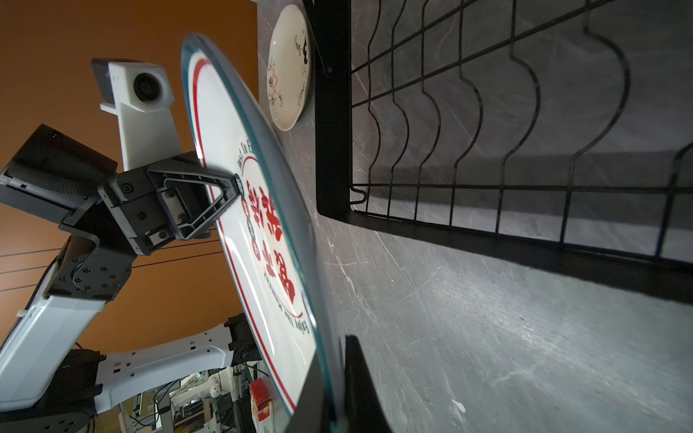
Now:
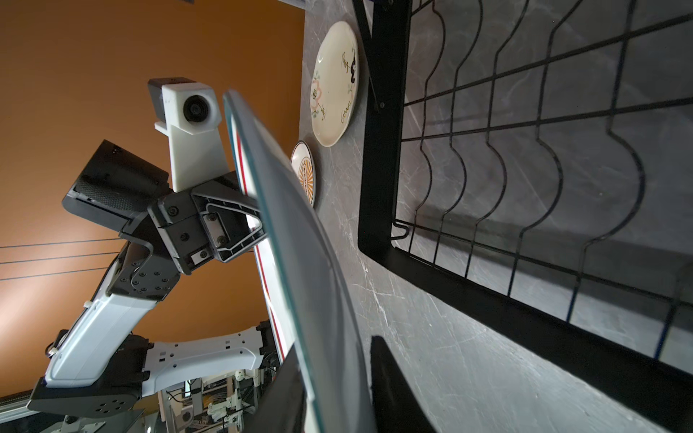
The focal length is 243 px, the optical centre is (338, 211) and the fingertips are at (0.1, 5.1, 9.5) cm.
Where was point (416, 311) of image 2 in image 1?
[379, 271]
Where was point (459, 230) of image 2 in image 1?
[407, 180]
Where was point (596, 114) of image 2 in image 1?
[500, 45]
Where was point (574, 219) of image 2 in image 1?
[494, 145]
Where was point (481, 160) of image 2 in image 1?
[423, 114]
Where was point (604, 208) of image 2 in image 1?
[516, 129]
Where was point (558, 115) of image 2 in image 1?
[474, 52]
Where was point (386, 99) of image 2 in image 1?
[333, 64]
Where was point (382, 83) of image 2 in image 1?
[328, 49]
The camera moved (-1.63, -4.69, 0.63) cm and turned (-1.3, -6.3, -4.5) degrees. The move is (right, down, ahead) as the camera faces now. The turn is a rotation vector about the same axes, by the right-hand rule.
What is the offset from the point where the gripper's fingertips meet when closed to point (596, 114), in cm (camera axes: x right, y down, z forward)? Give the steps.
Same point in image 1: (500, 45)
Lens distortion: small, but non-square pixels can throw off triangulation
Estimated depth ≈ 15.6 cm
Right of the camera ≈ 16.6 cm
Down from the camera ≈ -5.8 cm
Offset = (right, down, depth) − fingertips = (16.6, -5.8, 15.6) − (0.1, 5.1, 9.5) = (16.5, -10.9, 6.1) cm
Would the fingertips close on that exact spot? no
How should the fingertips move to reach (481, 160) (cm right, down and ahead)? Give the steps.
Same point in image 1: (423, 114)
Lens distortion: small, but non-square pixels can throw off triangulation
Estimated depth ≈ 22.1 cm
Right of the camera ≈ 13.0 cm
Down from the camera ≈ -4.4 cm
Offset = (right, down, depth) − fingertips = (13.0, -4.4, 22.1) − (0.1, 5.1, 9.5) = (12.9, -9.5, 12.6) cm
Would the fingertips close on that exact spot? no
